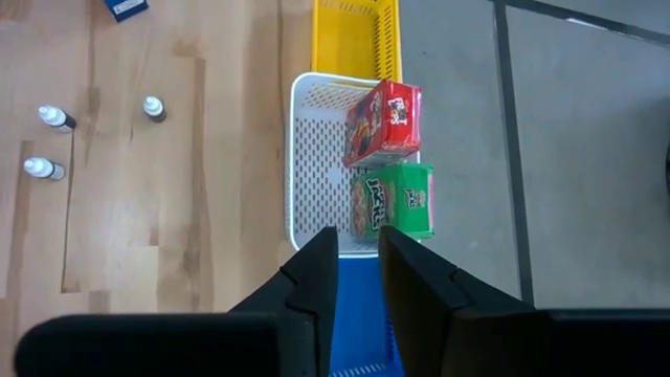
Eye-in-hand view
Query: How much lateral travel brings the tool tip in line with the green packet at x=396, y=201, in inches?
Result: 2.0 in to the right.
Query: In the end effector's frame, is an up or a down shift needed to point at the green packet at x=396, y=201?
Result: Down.
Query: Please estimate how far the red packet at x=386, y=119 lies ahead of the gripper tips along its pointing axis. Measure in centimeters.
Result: 24.4 cm.
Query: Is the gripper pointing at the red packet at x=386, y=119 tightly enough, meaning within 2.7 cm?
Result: No.
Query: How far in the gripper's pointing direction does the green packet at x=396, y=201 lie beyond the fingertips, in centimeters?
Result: 21.7 cm.
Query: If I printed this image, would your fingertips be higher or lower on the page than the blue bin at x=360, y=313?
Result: Higher.
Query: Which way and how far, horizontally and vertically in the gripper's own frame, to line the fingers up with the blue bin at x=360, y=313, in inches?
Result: 0.9 in to the right, 9.7 in down.
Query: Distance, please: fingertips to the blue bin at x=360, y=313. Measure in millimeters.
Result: 353 mm.
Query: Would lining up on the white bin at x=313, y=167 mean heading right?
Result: No.
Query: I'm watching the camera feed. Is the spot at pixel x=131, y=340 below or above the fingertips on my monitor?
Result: Below.
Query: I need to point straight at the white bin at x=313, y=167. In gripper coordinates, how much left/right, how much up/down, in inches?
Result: 1.4 in to the left, 2.9 in down.
